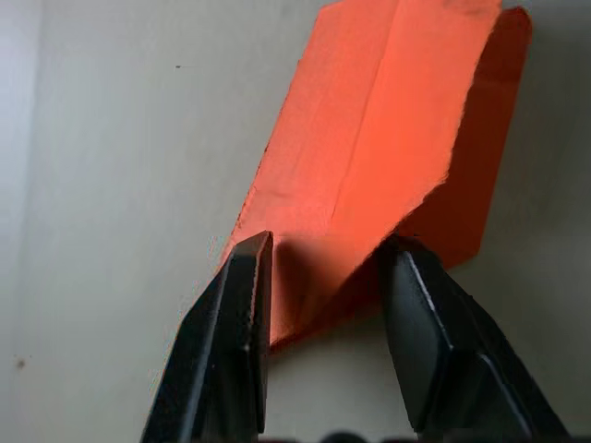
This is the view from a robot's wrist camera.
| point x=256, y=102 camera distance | 13 centimetres |
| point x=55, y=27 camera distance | 19 centimetres |
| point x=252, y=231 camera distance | 12 centimetres |
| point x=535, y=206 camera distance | 9 centimetres |
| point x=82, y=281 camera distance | 13 centimetres |
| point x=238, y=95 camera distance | 14 centimetres |
